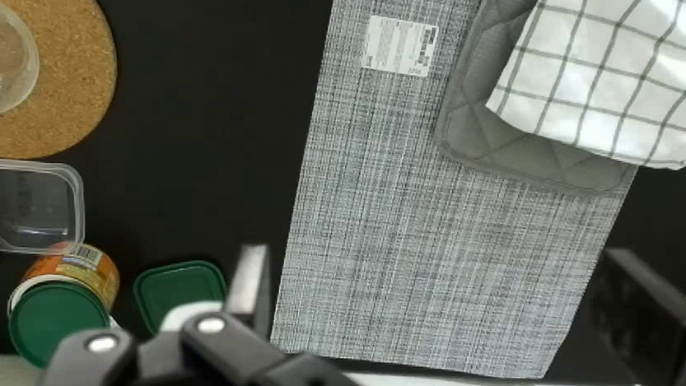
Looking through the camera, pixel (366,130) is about 55.9 centimeters away.
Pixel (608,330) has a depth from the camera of 15.4 centimeters.
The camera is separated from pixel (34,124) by 50.8 centimeters.
